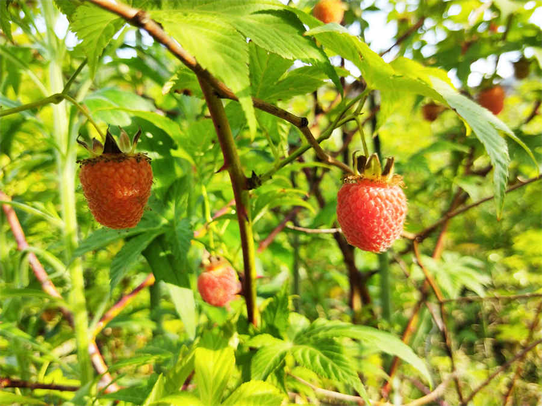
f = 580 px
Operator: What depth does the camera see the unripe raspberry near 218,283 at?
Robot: That's 20.5cm.
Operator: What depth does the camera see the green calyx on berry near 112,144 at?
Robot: That's 16.0cm.
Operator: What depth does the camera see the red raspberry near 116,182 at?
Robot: That's 15.5cm.
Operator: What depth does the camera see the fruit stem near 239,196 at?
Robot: That's 14.4cm.
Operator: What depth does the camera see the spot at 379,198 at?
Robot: That's 16.8cm.
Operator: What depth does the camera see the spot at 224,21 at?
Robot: That's 11.3cm.
